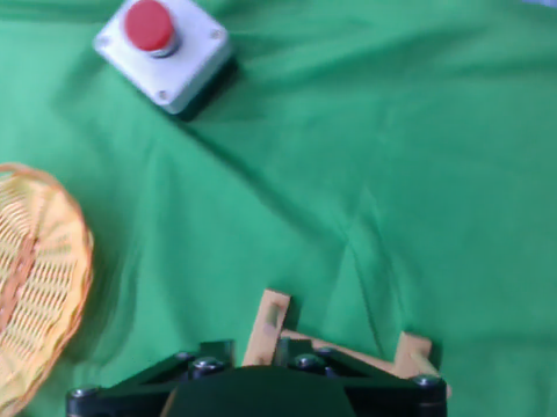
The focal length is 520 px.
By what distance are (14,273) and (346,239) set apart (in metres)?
0.280

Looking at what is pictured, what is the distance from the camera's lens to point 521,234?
0.417 metres

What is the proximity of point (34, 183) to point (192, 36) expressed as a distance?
186mm

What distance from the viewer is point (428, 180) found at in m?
0.424

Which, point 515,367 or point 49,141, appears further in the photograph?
point 49,141

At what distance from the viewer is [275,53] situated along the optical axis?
43.6cm

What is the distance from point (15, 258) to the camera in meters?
0.440

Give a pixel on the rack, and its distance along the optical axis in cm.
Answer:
(274, 324), 41.8 cm

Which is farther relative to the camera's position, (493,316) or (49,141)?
(49,141)

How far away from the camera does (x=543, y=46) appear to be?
41.8cm

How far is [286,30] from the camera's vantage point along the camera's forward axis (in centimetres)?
43.6

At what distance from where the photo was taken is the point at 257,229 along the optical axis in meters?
0.435

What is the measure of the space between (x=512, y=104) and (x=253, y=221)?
0.226 m

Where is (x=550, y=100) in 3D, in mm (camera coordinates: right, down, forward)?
(213, -85, 417)

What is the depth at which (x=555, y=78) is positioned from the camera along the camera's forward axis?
0.417 m

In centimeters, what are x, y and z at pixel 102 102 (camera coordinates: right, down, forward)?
(-15.1, -9.1, 44.8)

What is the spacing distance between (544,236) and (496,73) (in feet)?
0.439
